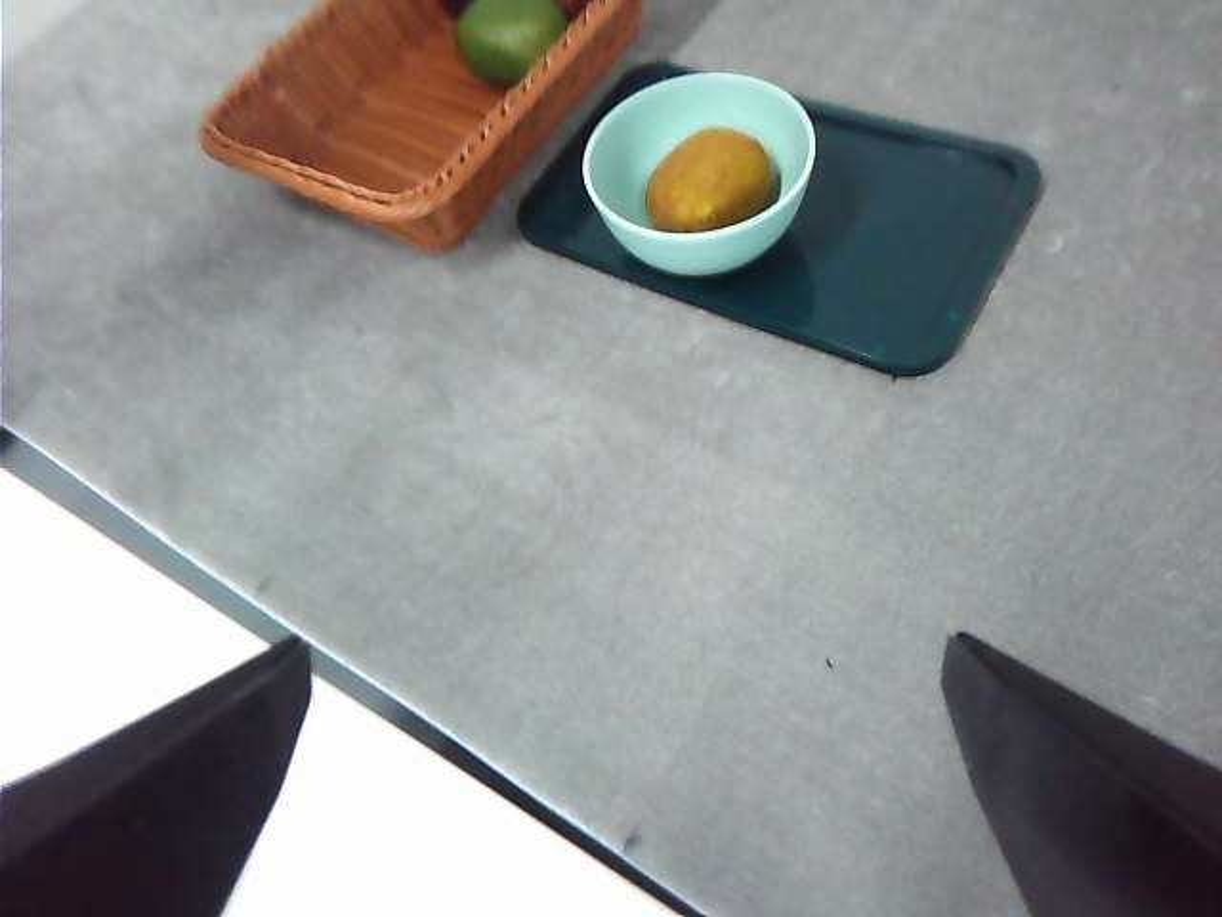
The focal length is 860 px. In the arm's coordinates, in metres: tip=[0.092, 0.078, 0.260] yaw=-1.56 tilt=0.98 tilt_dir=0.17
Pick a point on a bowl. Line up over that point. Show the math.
Bowl: at (659, 115)
Spot straight below the gripper: (769, 895)
Offset right in the picture ≈ -0.026 m
Offset up in the picture ≈ 0.383 m
Picture right, in the arm's axes = (cos(yaw), sin(yaw)) = (cos(-1.56), sin(-1.56)) = (0.011, -1.000)
Picture up, in the arm's axes = (-sin(yaw), cos(yaw)) = (1.000, 0.011)
Move = offset right · picture right + offset up · picture up = -0.026 · (0.011, -1.000) + 0.383 · (1.000, 0.011) = (0.383, 0.030) m
Target = tip + move = (0.092, 0.078) + (0.383, 0.030) = (0.475, 0.108) m
Distance to move = √(0.383² + 0.030²) = 0.384 m
Already lined up (within 0.02 m)? 0.384 ≥ 0.02, so no
